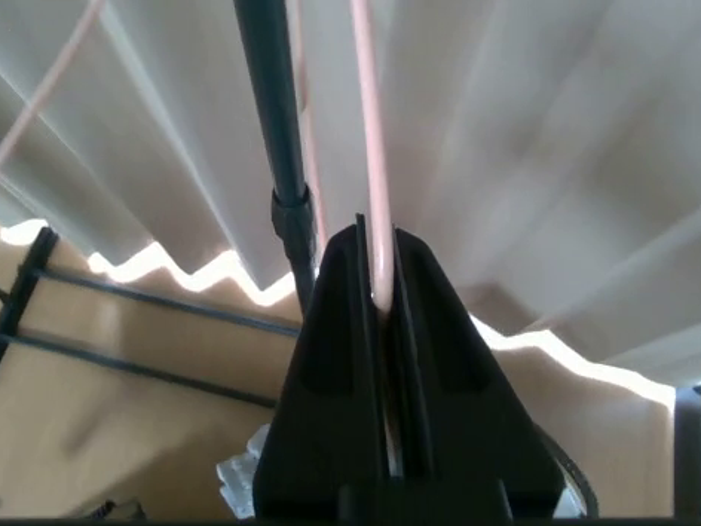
| nearest to cam (the spot at column 211, row 404|the spot at column 565, row 75) | the spot at column 565, row 75 |
| the spot at column 173, row 229 to the spot at column 565, row 75 straight line | 28.1in |
| camera-to-spot at column 143, row 265 distance | 44.2in |
| depth to the spot at column 593, row 72 | 16.5in |
